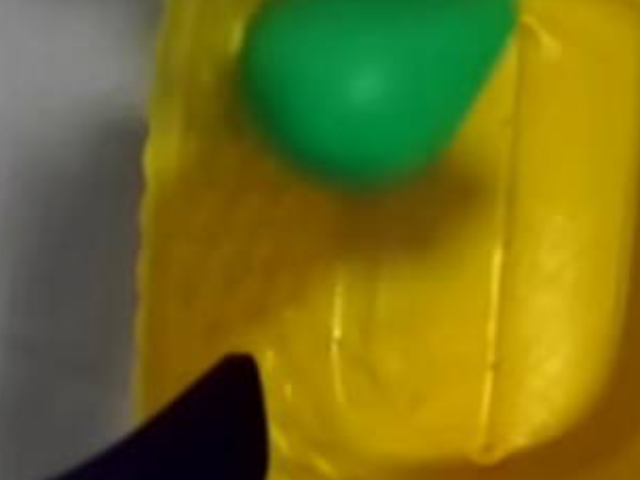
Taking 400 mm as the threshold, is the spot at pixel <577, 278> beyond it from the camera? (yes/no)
No
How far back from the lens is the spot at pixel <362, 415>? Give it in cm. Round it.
32 cm
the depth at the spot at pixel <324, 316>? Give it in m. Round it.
0.32 m
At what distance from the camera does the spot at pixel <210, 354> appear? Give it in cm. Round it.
25 cm
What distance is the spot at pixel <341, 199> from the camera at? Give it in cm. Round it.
32 cm
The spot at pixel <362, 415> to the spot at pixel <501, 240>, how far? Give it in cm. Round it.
9 cm
